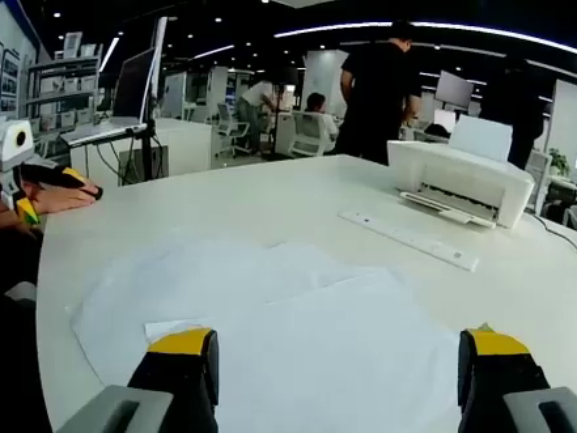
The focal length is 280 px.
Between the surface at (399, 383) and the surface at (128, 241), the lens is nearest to the surface at (399, 383).
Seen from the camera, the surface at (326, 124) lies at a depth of 289.3cm.
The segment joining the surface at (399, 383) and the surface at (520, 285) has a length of 29.6cm.
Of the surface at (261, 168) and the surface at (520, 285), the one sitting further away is the surface at (261, 168).
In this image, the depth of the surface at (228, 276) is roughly 34.6cm.
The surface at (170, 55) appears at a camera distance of 480.2cm.
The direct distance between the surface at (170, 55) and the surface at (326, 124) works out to 428.9cm.
